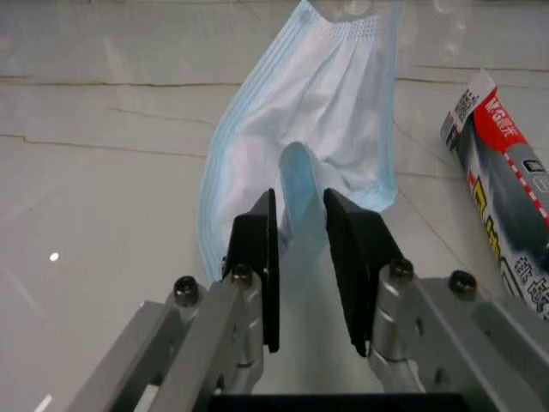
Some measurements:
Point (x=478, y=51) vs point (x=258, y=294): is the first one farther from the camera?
yes
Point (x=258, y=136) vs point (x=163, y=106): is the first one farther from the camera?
no
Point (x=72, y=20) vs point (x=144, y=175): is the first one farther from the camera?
yes
